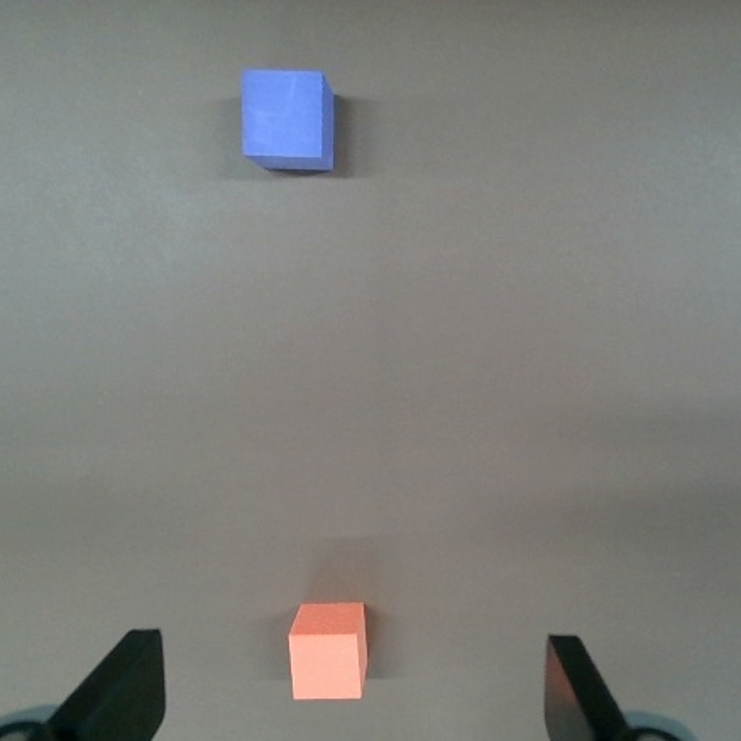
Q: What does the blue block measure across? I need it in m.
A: ~0.067 meters
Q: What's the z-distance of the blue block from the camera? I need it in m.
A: ~0.479 meters
